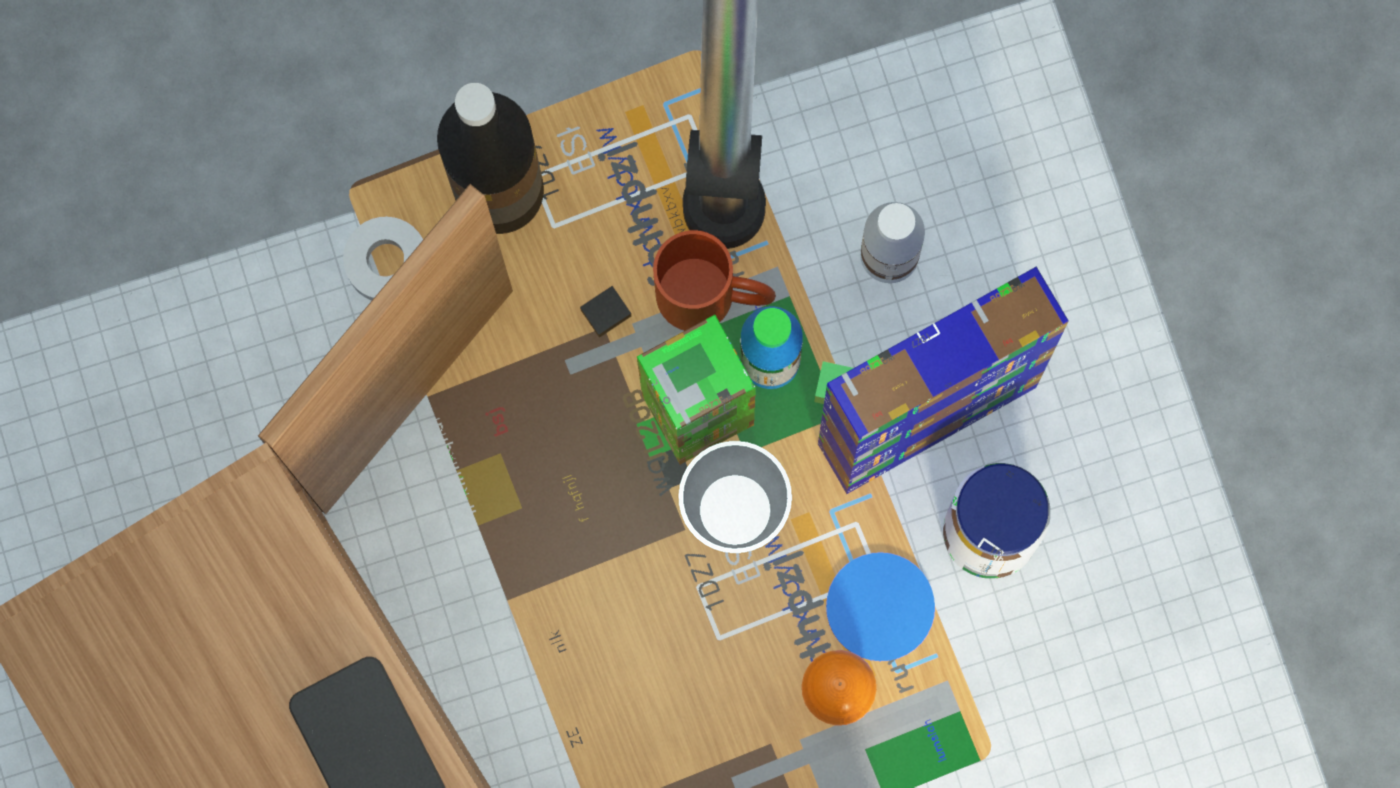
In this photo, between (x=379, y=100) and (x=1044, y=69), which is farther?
(x=379, y=100)

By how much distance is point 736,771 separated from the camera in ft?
9.783

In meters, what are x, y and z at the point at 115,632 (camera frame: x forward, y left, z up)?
(2.640, 0.426, -0.174)

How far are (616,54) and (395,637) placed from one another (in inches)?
36.94

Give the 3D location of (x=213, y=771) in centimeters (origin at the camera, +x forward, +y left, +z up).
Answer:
(262.2, 35.2, -27.3)

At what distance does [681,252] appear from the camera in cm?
301.7

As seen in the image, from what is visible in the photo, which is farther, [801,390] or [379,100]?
[379,100]

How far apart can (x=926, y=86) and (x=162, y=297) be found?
671 mm

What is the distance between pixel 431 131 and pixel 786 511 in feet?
3.056

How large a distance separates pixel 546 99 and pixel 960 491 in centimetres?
99.8

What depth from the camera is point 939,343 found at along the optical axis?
2.738 metres

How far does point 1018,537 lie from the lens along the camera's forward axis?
9.413ft

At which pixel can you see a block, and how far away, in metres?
(605, 311), 3.034 metres

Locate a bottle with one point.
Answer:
(492, 155)

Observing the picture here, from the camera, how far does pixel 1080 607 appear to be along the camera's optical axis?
3003 millimetres

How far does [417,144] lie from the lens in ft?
12.199

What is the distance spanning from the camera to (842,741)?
298.5 cm

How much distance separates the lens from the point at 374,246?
3.052 m

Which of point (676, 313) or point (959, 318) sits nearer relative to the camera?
point (959, 318)
